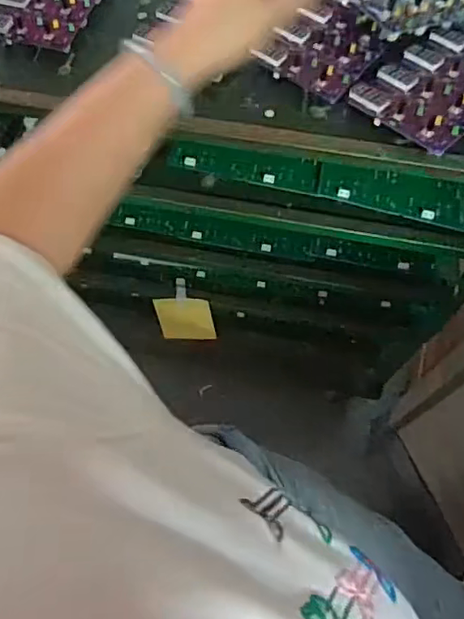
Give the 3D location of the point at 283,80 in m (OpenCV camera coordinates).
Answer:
(0.057, -0.256, 0.596)

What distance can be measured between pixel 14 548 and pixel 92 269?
916 mm

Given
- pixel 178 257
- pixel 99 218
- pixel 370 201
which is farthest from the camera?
pixel 178 257

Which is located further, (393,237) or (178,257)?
(178,257)

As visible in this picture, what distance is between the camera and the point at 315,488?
1.972 ft

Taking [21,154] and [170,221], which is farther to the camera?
[170,221]

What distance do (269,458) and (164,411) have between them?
0.988 ft

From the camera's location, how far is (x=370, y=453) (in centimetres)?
124.6

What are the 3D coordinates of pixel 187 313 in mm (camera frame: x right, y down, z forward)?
(-77, -3, 957)

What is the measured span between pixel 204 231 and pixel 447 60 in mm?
381

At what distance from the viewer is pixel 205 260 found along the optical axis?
0.897 meters

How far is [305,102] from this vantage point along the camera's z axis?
59.8 cm

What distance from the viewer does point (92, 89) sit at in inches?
13.73

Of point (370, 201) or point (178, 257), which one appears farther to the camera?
point (178, 257)

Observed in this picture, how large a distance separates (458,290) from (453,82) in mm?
313

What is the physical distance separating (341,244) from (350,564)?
1.764ft

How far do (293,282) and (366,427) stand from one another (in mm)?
462

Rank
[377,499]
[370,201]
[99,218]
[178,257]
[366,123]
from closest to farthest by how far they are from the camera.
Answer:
[99,218] → [366,123] → [370,201] → [178,257] → [377,499]

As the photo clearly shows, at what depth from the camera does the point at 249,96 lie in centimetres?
59.8

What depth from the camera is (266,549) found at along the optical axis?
26.6 centimetres

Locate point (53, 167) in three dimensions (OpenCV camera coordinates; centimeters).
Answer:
(-11.8, -9.5, 35.1)

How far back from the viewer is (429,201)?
68.4 centimetres

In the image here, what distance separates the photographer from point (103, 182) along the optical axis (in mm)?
377
